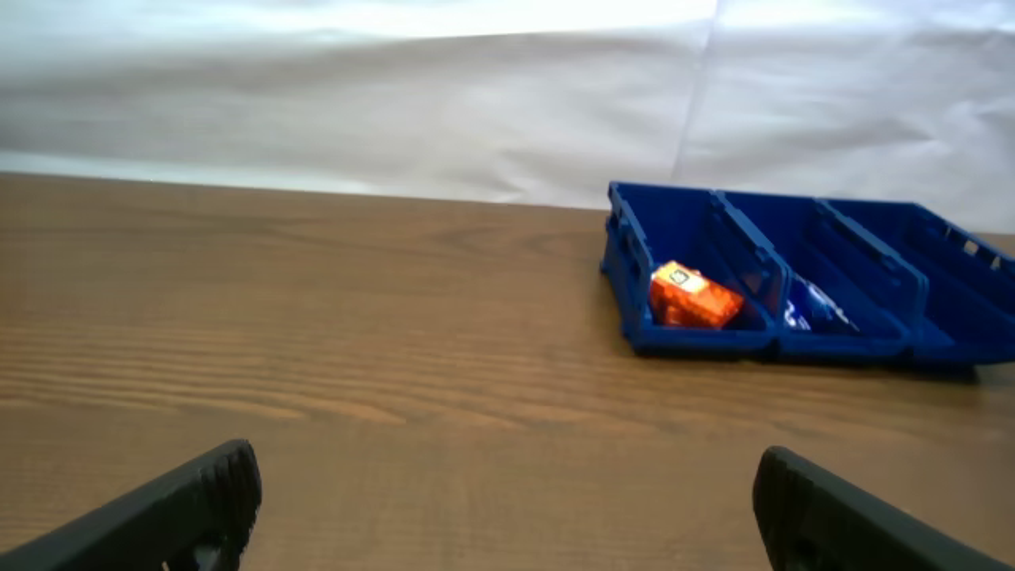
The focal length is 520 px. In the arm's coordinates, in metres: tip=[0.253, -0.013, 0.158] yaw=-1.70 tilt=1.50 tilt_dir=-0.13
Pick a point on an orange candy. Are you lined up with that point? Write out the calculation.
Orange candy: pixel (692, 302)
Going straight down, the gripper lands: below the picture
Offset right in the picture ≈ 0.138 m
Offset up in the picture ≈ 0.267 m
Picture right, in the arm's axes = (cos(yaw), sin(yaw)) = (cos(-1.70), sin(-1.70)) = (-0.129, -0.992)
Picture up, in the arm's axes = (-sin(yaw), cos(yaw)) = (0.992, -0.129)
Move = offset right × picture right + offset up × picture up = 0.138 × (-0.129, -0.992) + 0.267 × (0.992, -0.129) = (0.247, -0.171) m
Target = tip + move = (0.253, -0.013) + (0.247, -0.171) = (0.500, -0.184) m
Distance to move = √(0.247² + (-0.171)²) = 0.300 m
Lined up (within 0.02 m)? 0.300 ≥ 0.02, so no
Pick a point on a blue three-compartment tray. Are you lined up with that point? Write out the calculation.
Blue three-compartment tray: pixel (917, 283)
Going straight down, the gripper lands: below the picture
Offset right in the picture ≈ 0.285 m
Offset up in the picture ≈ 0.263 m
Picture right, in the arm's axes = (cos(yaw), sin(yaw)) = (cos(-1.70), sin(-1.70)) = (-0.129, -0.992)
Picture up, in the arm's axes = (-sin(yaw), cos(yaw)) = (0.992, -0.129)
Move = offset right × picture right + offset up × picture up = 0.285 × (-0.129, -0.992) + 0.263 × (0.992, -0.129) = (0.224, -0.317) m
Target = tip + move = (0.253, -0.013) + (0.224, -0.317) = (0.477, -0.330) m
Distance to move = √(0.224² + (-0.317)²) = 0.388 m
Lined up (within 0.02 m)? 0.388 ≥ 0.02, so no
